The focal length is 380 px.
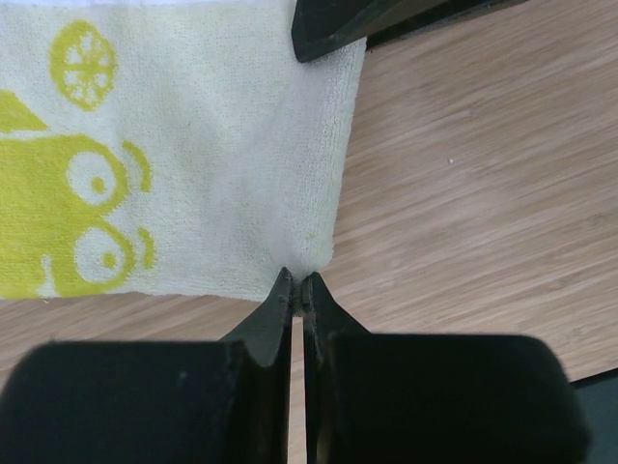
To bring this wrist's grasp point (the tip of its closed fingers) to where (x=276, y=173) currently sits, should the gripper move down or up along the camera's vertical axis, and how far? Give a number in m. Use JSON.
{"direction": "up", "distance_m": 0.041}

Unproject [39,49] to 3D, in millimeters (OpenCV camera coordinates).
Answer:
(-109, -74, 151)

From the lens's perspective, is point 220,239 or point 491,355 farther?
point 220,239

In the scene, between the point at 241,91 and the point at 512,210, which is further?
the point at 512,210

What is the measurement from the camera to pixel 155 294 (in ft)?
0.63

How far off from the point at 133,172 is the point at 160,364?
152mm

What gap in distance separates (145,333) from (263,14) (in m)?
0.17

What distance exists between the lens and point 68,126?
0.518ft

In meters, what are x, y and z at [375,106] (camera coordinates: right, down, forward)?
(0.030, -0.058, 0.173)

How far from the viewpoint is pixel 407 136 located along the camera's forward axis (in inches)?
6.94

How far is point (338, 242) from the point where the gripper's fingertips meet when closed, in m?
0.05

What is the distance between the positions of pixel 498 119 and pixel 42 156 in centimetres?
20.3

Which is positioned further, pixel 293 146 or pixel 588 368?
pixel 588 368

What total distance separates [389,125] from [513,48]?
0.06 metres

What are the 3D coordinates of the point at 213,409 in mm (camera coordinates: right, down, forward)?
(-8, 14, 31)

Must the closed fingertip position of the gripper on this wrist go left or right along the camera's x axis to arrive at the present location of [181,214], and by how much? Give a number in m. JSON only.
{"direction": "left", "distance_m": 0.055}

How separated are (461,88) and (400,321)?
0.12 metres

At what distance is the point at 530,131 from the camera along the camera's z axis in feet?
0.57

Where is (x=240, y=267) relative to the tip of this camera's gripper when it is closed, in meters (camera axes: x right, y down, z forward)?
(-0.027, -0.003, 0.020)

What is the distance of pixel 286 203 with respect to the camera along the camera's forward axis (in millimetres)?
141

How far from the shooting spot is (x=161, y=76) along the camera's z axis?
0.15m

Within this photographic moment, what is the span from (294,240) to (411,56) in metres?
0.10

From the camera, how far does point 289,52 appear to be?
0.15 meters

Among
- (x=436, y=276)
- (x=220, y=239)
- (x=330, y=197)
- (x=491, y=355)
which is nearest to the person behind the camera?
(x=491, y=355)

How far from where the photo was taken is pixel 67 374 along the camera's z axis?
0.03 metres

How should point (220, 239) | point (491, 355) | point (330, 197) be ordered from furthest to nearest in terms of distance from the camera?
point (220, 239) > point (330, 197) > point (491, 355)

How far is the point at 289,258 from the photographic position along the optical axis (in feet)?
0.47
